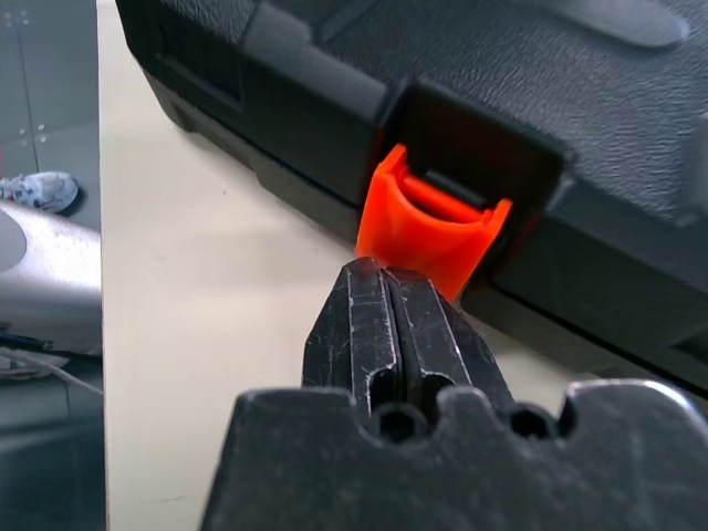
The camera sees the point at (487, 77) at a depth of 3.8 inches.
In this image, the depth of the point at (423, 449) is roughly 1.9 inches.
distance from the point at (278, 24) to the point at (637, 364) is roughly 4.6 inches
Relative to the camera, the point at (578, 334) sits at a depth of 4.2 inches.
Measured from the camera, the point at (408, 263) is 4.0 inches away.
